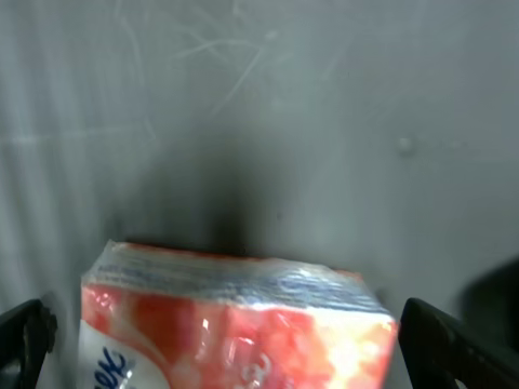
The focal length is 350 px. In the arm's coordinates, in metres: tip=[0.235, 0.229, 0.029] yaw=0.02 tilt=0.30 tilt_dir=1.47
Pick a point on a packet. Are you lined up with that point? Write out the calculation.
Packet: pixel (201, 320)
Where the gripper would land: (222, 319)
Gap right in the picture ≈ -0.006 m
Gap up in the picture ≈ 0.004 m
Picture right, in the arm's axes = (cos(yaw), sin(yaw)) = (cos(0.02), sin(0.02)) = (1.000, 0.020)
Picture up, in the arm's axes = (-sin(yaw), cos(yaw)) = (-0.020, 1.000)
Move = gap right × picture right + gap up × picture up = -0.006 × (1.000, 0.020) + 0.004 × (-0.020, 1.000) = (-0.006, 0.004) m
New position = tip + move = (0.235, 0.229) + (-0.006, 0.004) = (0.229, 0.233) m
Length of the move = √((-0.006)² + 0.004²) = 0.007 m
Lined up (within 0.02 m)? 0.007 < 0.02, so yes
